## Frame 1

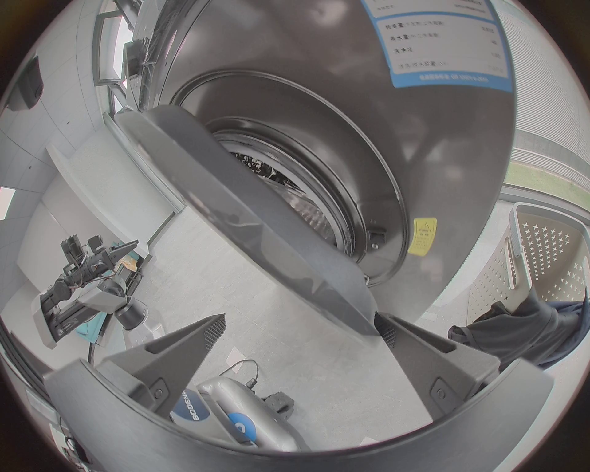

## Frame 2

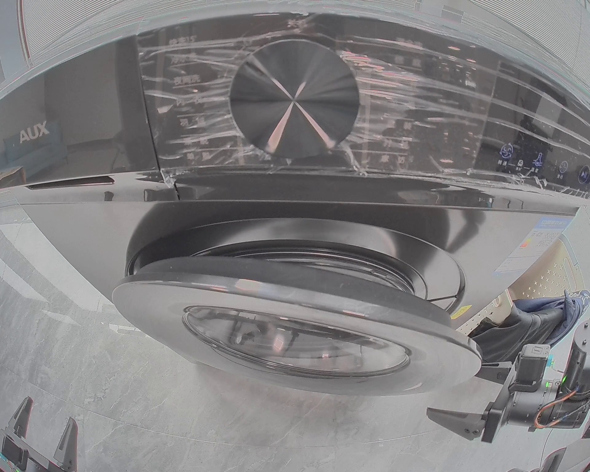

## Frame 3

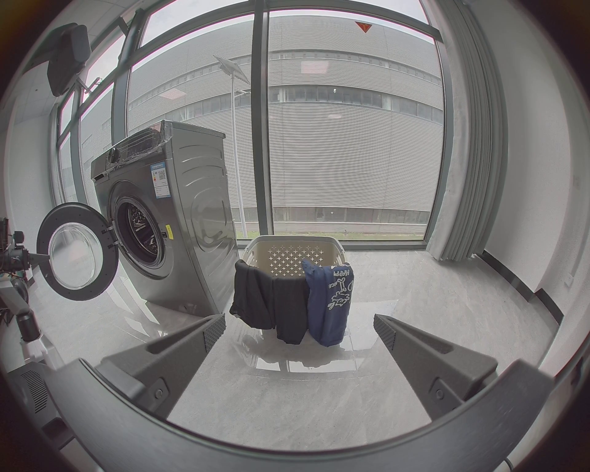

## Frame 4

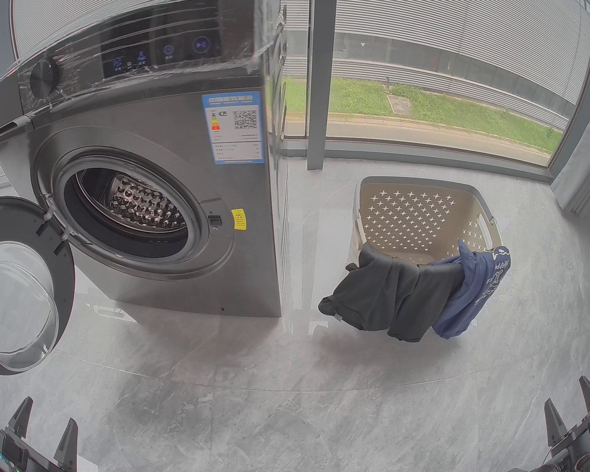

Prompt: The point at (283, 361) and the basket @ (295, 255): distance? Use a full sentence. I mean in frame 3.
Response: The distance from the point at (283, 361) to the basket @ (295, 255) is 45.9 cm.

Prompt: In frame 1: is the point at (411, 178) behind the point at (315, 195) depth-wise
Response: no

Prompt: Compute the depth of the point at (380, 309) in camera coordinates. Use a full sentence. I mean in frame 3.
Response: Measured from the camera, the point at (380, 309) is 72.7 cm away.

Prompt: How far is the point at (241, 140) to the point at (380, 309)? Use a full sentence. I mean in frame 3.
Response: Measured in 3D, the distance from the point at (241, 140) to the point at (380, 309) is 136.6 cm.

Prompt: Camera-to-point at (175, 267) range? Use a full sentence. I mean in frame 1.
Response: The camera is separated from the point at (175, 267) by 143.7 cm.

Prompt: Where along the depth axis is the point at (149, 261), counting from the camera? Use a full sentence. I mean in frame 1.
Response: The point at (149, 261) appears at a camera distance of 213.0 cm.

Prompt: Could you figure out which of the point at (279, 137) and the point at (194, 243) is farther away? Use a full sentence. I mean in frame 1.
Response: Looking at the point at (279, 137) and the point at (194, 243), the one further back is the point at (194, 243).

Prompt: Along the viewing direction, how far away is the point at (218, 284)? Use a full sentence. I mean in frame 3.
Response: Along the camera's viewing axis, the point at (218, 284) is 69.7 cm out.

